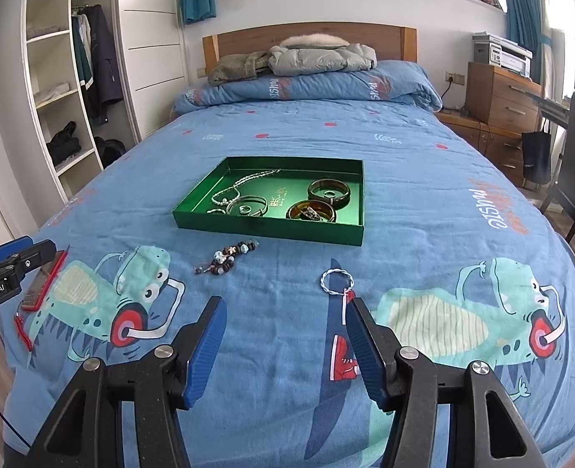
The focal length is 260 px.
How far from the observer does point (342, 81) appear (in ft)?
3.897

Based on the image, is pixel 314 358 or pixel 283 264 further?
pixel 283 264

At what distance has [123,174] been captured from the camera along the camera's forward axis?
674mm

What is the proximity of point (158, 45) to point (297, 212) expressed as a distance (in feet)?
6.045

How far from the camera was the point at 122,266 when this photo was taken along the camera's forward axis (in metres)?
0.352

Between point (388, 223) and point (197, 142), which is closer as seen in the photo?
point (388, 223)

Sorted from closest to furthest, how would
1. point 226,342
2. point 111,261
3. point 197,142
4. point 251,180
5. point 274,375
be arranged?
point 274,375
point 226,342
point 111,261
point 251,180
point 197,142

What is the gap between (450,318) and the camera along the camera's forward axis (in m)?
0.241

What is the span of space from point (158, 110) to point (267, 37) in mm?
934

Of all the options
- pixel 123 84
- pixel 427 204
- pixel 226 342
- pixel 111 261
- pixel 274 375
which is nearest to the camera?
pixel 274 375

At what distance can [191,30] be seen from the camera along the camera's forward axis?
4.848 feet

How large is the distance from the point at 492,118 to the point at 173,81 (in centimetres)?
230.9

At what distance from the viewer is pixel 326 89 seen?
1212 mm

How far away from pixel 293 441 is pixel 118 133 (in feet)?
6.127

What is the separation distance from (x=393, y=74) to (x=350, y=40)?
1.701 feet

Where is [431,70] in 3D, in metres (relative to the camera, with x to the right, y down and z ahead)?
(1.068, -1.203, 1.400)

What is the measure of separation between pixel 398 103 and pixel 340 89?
33.3cm

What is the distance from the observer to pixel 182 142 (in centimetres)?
82.0

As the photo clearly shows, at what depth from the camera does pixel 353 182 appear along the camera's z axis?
480 millimetres

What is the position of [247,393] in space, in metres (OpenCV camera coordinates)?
(-0.038, 0.151, 0.209)

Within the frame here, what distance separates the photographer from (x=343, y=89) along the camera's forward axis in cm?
120.1

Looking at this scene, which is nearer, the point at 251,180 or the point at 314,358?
the point at 314,358

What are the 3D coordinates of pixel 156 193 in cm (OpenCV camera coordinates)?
(-29.4, -9.1, 52.3)
